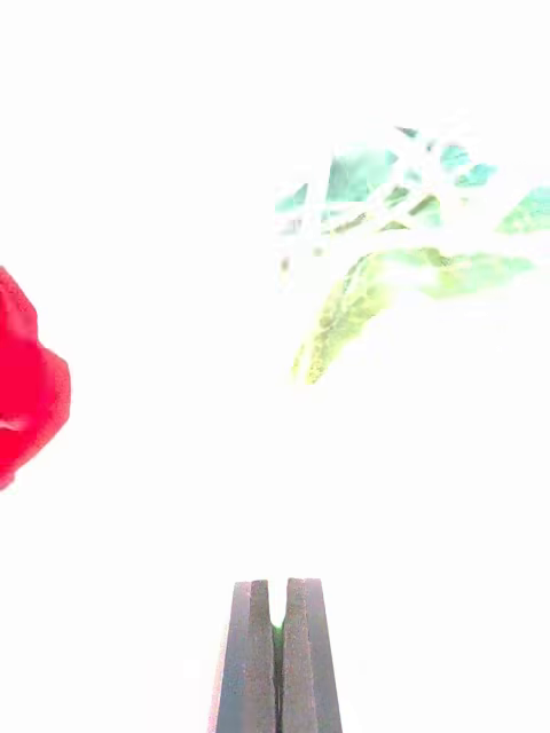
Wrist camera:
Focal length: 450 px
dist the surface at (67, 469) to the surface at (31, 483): 0.012 m
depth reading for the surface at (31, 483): 0.128 m
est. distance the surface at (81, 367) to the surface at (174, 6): 0.120 m
